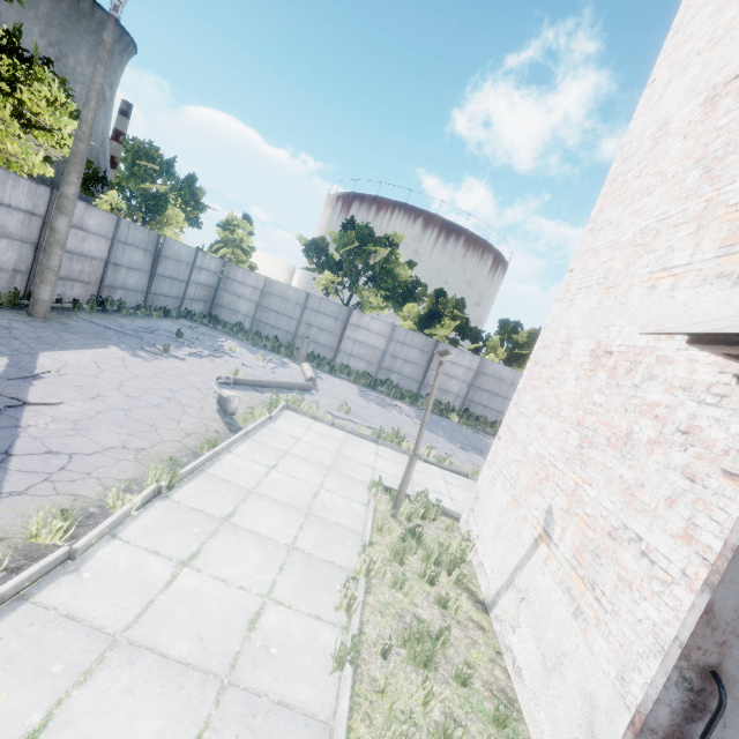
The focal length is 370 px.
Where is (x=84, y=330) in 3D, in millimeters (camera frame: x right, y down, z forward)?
(-8798, -1196, 11422)

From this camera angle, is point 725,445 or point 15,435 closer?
point 725,445

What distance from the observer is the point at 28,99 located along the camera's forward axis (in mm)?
15125

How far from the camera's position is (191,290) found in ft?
69.4

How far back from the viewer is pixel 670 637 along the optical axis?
108 inches

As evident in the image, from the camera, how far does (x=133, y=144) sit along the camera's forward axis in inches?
790

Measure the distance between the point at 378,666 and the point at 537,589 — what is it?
82.0 inches

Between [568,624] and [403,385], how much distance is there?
20.0 meters

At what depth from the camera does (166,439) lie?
6.82 m

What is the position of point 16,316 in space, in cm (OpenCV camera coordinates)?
(-990, -148, 1038)

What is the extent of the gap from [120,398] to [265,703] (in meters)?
6.71

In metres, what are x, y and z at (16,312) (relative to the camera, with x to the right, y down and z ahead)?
(-10.28, -1.67, 10.77)

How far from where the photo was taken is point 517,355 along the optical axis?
1022 inches

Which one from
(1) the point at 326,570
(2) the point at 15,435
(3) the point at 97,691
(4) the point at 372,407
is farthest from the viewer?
(4) the point at 372,407

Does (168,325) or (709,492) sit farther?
(168,325)

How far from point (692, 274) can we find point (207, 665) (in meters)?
6.07

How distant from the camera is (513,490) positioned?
6023 millimetres

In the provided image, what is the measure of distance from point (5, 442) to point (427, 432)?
1236 cm

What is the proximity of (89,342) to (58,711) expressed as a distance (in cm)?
1031

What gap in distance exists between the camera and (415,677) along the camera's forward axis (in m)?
3.89

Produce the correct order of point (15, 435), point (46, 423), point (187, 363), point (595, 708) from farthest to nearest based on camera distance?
1. point (187, 363)
2. point (46, 423)
3. point (15, 435)
4. point (595, 708)

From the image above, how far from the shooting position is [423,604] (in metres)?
5.02

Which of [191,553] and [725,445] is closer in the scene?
[725,445]
